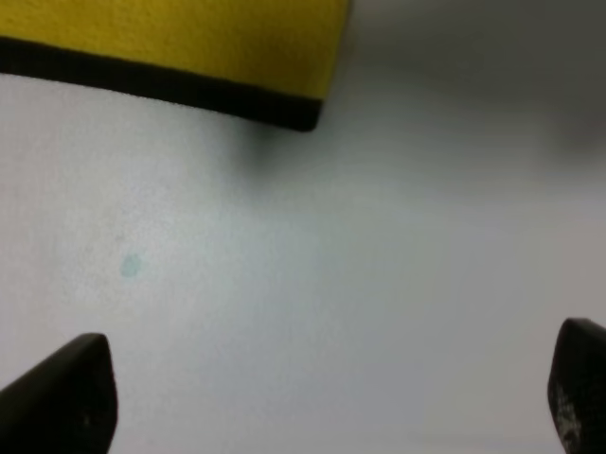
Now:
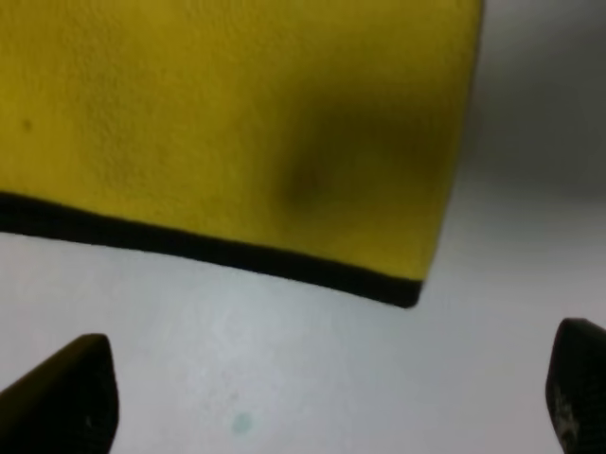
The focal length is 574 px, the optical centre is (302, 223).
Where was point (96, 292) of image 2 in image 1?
out of view
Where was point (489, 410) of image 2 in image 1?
[398, 261]
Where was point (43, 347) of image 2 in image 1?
out of view
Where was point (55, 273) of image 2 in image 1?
out of view
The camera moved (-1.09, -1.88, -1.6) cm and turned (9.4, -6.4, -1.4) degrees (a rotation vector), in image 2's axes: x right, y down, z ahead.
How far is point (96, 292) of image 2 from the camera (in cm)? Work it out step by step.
In image 1: out of view, so can't triangulate
Depth by eye ≈ 20.6 cm
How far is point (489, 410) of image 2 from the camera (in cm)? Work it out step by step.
In image 1: (398, 261)
Lens distortion: small
Corrected for the turn = (398, 261) rotated by (-9.4, 6.4, 1.4) degrees = (467, 363)
Disparity in y = 363 − 410 = -47 px
Pixels from centre = 363 − 223 = 140 px
Depth = (focal length × move down − pixels from centre × move ahead) ÷ disparity = (574 × (-1.88) − 140 × (-1.6)) ÷ (-47) = (-1079.12 − (-224)) ÷ (-47) = -855.12 ÷ (-47) = 18.2 cm
